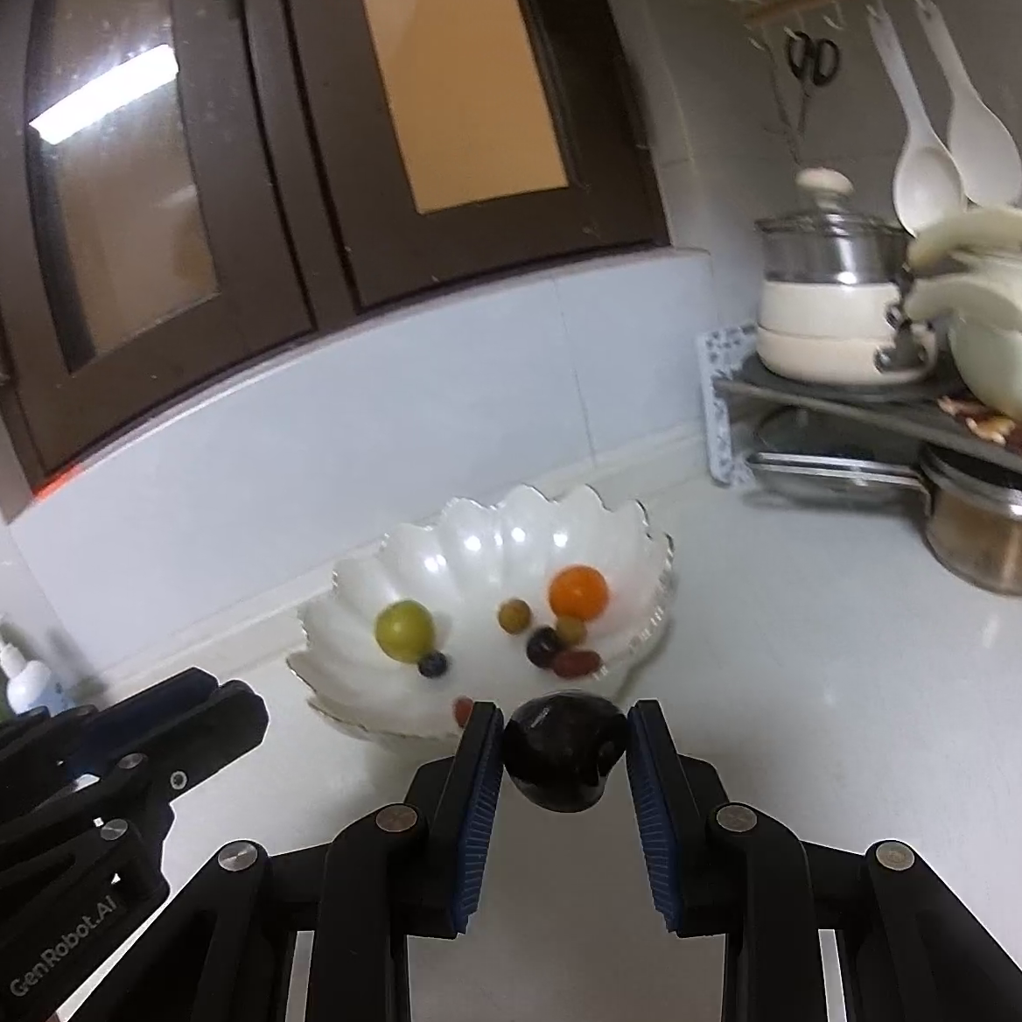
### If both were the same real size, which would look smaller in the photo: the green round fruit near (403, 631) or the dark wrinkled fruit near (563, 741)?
The green round fruit

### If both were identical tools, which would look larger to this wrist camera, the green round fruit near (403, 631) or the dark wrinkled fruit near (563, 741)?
The dark wrinkled fruit

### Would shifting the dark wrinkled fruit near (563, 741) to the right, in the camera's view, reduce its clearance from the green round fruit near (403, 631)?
No

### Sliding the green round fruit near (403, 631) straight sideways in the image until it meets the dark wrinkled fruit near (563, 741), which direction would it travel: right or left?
Right

